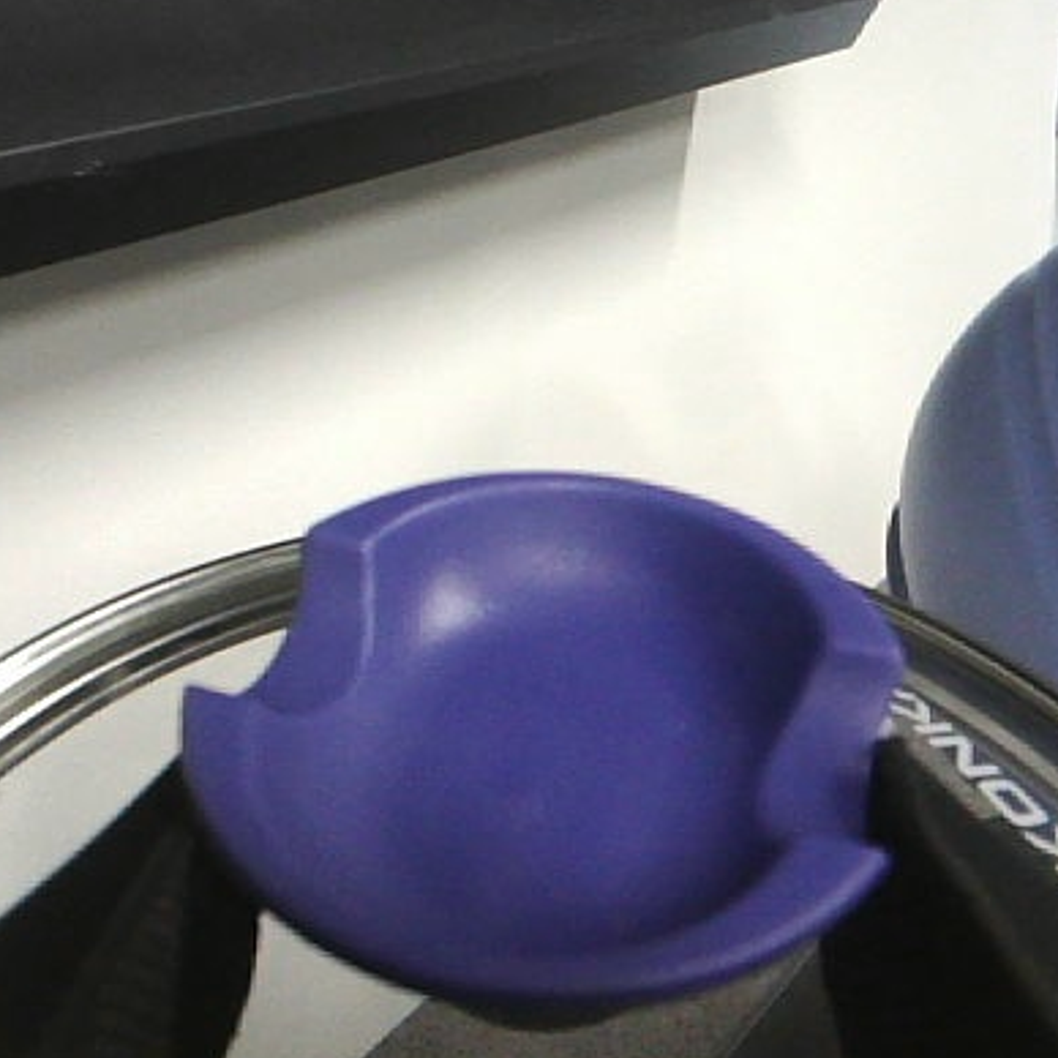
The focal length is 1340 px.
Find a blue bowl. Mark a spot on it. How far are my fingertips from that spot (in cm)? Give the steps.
Where the fingertips would meet: pixel (550, 832), depth ~ 11.6 cm
Blue bowl: pixel (543, 762), depth ~ 11.3 cm
Ahead = object depth - fingertip depth = 11.3 - 11.6 = -0.3 cm
Right of the fingertips ~ -0.1 cm
Down from the fingertips ~ -0.7 cm
Distance = sqrt(ahead**2 + right**2 + down**2) = sqrt((-0.3)**2 + (-0.1)**2 + (-0.7)**2) = 0.8 cm
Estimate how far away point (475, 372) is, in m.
0.435
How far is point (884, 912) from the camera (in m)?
0.106
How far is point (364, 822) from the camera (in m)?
0.104
